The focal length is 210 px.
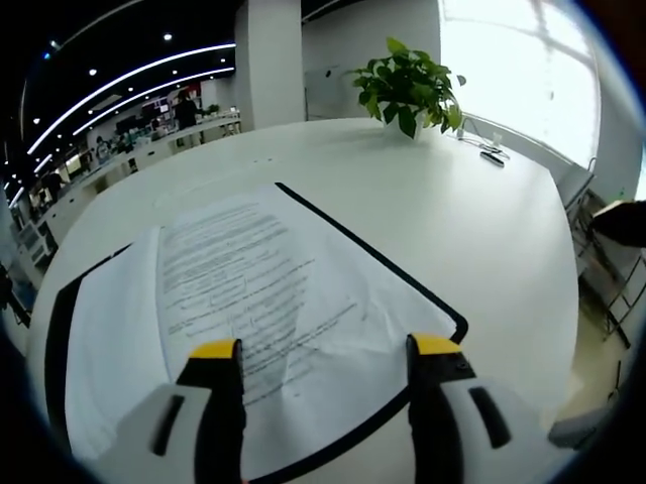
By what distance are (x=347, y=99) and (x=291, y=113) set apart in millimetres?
815

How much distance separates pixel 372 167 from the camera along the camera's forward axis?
37.8 centimetres

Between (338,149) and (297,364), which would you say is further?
(338,149)

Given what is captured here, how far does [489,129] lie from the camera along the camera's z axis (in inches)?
52.53

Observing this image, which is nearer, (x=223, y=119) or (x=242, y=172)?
(x=242, y=172)

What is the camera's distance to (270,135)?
2.291 feet

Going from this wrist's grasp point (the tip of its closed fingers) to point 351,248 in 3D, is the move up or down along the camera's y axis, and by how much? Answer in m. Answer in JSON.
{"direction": "up", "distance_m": 0.053}

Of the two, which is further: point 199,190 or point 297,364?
point 199,190

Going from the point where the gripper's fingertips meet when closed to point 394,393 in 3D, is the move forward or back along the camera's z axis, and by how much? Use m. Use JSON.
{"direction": "back", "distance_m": 0.027}

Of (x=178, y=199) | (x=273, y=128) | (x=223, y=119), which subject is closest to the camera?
(x=178, y=199)

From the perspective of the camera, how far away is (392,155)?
452 millimetres

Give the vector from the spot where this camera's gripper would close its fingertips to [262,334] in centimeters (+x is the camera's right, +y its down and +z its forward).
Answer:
(-4.3, 0.1, 0.7)

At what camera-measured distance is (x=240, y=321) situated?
5.11 inches

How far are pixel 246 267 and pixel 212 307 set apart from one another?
0.151 ft

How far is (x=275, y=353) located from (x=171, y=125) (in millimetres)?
5013

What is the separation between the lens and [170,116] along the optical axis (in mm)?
3009

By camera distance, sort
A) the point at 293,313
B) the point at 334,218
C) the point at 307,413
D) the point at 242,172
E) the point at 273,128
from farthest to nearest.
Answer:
1. the point at 273,128
2. the point at 242,172
3. the point at 334,218
4. the point at 293,313
5. the point at 307,413

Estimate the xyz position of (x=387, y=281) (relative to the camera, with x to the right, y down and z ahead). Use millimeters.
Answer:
(47, 30, 154)

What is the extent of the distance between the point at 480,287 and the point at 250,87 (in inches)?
109.66

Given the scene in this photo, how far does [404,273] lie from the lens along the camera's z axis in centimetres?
17.3

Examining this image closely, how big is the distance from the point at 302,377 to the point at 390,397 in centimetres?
5.0

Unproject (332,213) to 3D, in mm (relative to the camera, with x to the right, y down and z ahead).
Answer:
(9, -34, 251)

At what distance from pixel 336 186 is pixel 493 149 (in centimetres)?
101.9

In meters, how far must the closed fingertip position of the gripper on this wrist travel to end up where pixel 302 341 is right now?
0.018

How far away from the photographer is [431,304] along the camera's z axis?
0.440 ft

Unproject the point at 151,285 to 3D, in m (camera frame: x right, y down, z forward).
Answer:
(-0.166, 0.042, 0.150)

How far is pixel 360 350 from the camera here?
0.112 meters
